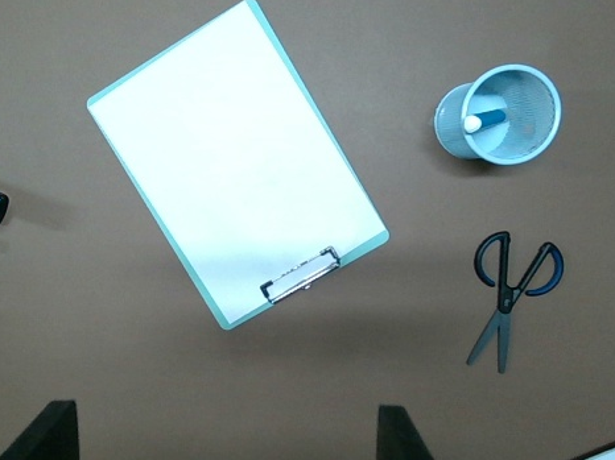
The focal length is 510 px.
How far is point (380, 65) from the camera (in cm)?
55.7
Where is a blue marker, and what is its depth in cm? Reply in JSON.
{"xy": [469, 124], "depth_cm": 45.1}
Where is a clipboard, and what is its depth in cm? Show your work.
Location: (214, 127)
Opposite edges: (168, 49), (310, 282)
Size in pixels = √((310 - 168)² + (282 - 49)²) = 273 px
Actual size ≈ 30.6 cm
Distance = focal length × actual size / size in pixels = 510 × 30.6 / 273 = 57.2 cm
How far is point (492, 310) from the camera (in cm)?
58.2
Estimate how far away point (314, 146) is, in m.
0.57
